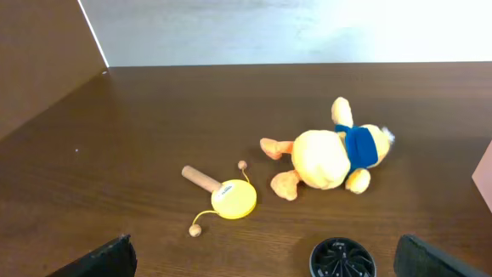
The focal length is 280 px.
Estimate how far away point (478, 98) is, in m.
0.435
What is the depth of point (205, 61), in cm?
64.5
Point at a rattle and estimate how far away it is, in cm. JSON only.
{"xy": [234, 192], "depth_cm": 30.8}
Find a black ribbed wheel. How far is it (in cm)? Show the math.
Position in the image: (342, 264)
Endpoints: (310, 271), (376, 271)
Span in the image = 376 - 310 = 66 px
Real span: about 5.1 cm
Depth = focal length * real span / span in the image = 280 * 5.1 / 66 = 21.6 cm
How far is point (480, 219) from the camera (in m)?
0.267
